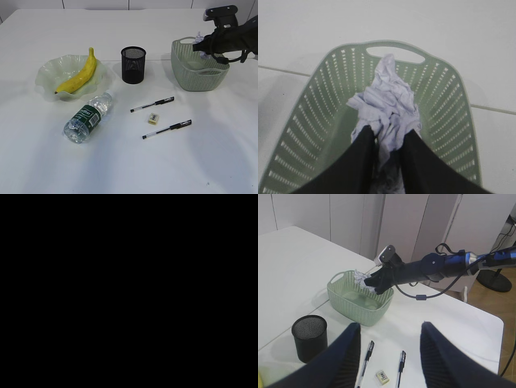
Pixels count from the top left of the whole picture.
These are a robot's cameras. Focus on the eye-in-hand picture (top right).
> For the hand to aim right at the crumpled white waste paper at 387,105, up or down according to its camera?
up
